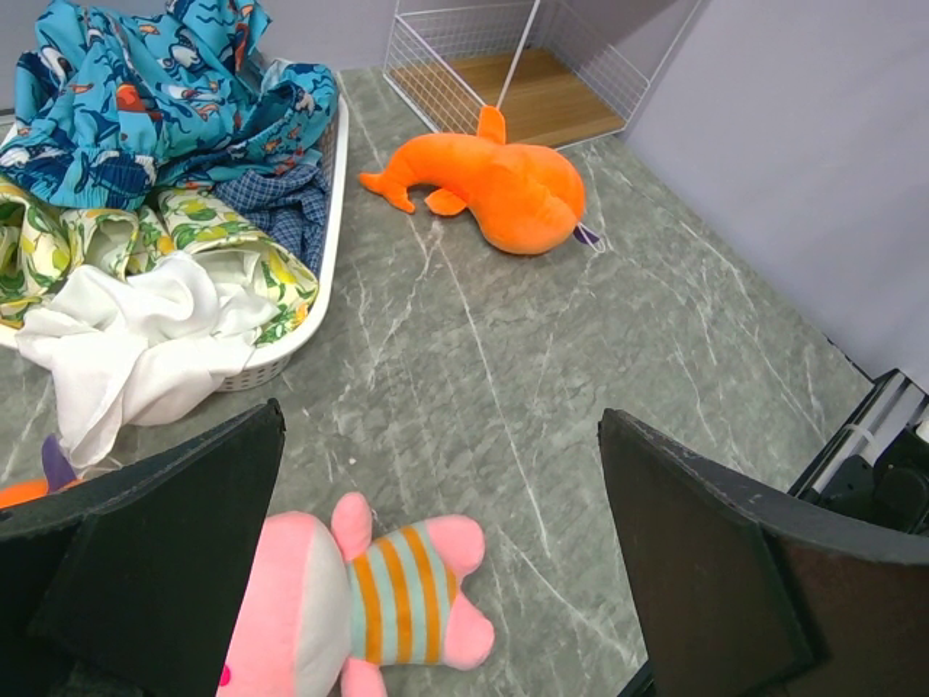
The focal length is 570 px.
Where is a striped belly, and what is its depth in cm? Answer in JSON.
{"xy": [404, 588], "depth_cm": 34.6}
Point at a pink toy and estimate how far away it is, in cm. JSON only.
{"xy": [337, 603], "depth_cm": 32.3}
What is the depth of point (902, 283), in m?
0.666
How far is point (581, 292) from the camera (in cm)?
62.5
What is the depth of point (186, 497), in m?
0.099
